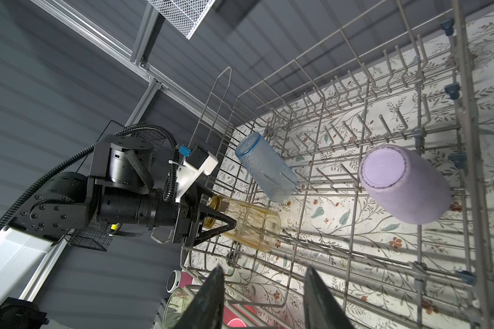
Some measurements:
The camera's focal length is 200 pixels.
Q: Along its longest axis, how long is the lavender cup (centimetres)?
A: 11.5cm.
Q: please estimate depth for the lavender cup
Report lengths in centimetres.
A: 19.7cm.
Q: Say how far the lavender cup at [405, 184] is from the dish rack at [318, 124]. Report lengths in centimetres.
A: 37.0cm.
Q: How far is the dish rack from me, looking through this camera (centimetres)?
A: 54.6cm.
